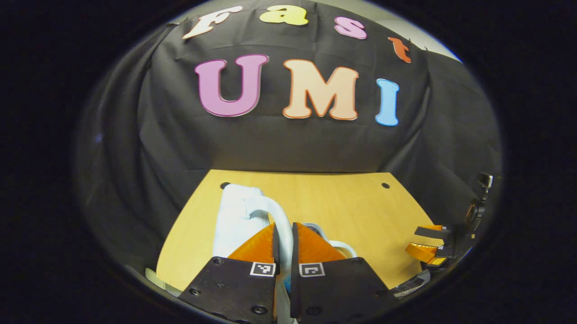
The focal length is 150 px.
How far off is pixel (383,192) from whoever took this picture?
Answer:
In this image, the depth of pixel (383,192) is roughly 61.7 centimetres.
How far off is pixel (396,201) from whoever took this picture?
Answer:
In this image, the depth of pixel (396,201) is roughly 55.1 centimetres.
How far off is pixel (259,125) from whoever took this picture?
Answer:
In this image, the depth of pixel (259,125) is roughly 58.5 centimetres.
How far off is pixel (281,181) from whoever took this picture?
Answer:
In this image, the depth of pixel (281,181) is roughly 67.5 centimetres.
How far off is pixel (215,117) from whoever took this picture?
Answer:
In this image, the depth of pixel (215,117) is roughly 54.1 centimetres.
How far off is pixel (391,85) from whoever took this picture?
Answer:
In this image, the depth of pixel (391,85) is roughly 48.0 centimetres.
